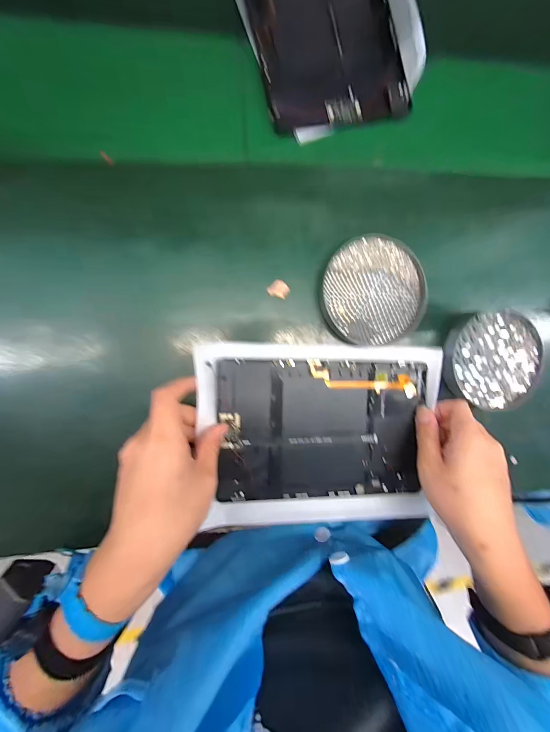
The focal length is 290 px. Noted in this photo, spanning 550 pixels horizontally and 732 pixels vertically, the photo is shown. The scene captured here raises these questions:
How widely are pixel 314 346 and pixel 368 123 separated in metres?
0.255

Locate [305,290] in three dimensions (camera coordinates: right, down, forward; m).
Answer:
(0.034, -0.083, 0.324)

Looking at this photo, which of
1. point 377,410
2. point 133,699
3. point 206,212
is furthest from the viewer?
point 377,410

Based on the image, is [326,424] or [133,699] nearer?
[133,699]

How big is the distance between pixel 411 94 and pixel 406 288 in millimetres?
213

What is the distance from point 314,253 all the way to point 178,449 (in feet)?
0.786

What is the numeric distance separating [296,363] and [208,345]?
0.097 m

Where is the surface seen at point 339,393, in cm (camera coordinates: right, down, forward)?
(7.3, 3.1, 33.3)

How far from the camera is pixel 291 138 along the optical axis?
31.3 cm

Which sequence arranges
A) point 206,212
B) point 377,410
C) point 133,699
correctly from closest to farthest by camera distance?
point 133,699 → point 206,212 → point 377,410

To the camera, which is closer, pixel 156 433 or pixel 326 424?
pixel 156 433

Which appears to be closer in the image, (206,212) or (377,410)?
(206,212)

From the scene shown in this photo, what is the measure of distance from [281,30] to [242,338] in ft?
1.081

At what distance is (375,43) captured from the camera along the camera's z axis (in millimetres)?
324

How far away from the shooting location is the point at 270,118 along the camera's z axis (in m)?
0.310

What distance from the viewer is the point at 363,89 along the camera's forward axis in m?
0.319

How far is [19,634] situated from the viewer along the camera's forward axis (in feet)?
0.670

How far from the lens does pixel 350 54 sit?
1.052ft

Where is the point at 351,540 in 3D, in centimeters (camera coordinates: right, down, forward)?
(9.8, 22.3, 37.5)

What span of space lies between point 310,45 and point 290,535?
1.874 feet

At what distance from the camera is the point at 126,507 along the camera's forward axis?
0.226 m

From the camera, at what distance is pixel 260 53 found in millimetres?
308

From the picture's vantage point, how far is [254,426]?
323 mm
